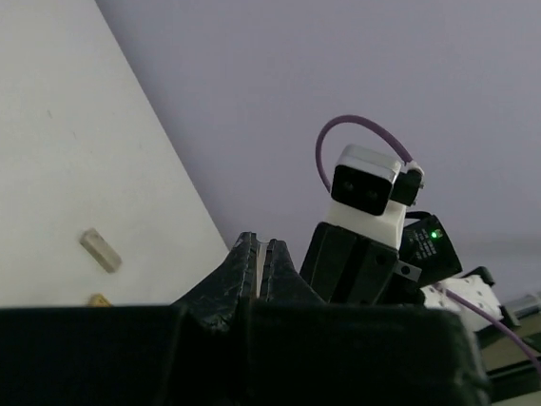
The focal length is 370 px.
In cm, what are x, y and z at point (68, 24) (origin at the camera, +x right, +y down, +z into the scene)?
(-30.9, -27.4, 57.3)

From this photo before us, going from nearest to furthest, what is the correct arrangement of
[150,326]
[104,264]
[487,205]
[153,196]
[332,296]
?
[150,326] < [332,296] < [104,264] < [153,196] < [487,205]

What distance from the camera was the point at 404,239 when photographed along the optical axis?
0.322 m

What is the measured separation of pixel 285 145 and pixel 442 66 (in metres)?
0.331

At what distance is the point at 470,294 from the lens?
1.537 ft

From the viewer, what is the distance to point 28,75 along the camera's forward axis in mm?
442

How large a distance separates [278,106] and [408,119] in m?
0.256

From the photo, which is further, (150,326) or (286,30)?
(286,30)

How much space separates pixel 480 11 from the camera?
0.655 metres

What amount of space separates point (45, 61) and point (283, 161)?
440 mm

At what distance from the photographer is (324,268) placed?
0.847ft

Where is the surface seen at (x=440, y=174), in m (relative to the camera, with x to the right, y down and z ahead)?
(0.342, -0.057, 0.740)

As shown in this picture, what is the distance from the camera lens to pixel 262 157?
77.4 centimetres

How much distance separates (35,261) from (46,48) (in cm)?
30.8

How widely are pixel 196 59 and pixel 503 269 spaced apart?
76.9 centimetres

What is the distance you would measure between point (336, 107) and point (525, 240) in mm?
478

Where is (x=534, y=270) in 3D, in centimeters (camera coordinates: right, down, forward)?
(55.9, 14.3, 76.8)

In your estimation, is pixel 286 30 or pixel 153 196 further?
pixel 286 30

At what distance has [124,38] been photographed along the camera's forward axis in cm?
74.0

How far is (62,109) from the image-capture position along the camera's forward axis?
1.555ft

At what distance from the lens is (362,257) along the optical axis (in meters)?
0.254

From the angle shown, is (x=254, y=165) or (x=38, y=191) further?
(x=254, y=165)

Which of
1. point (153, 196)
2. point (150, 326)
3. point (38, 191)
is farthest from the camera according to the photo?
point (153, 196)
